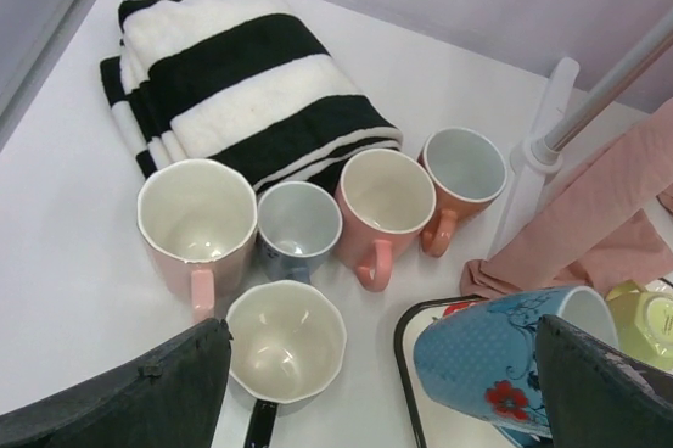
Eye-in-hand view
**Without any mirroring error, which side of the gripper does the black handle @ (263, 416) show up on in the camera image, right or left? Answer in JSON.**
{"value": "left"}

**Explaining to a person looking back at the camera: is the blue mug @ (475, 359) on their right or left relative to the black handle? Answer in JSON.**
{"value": "left"}

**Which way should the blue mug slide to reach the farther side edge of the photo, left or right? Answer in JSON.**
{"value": "left"}

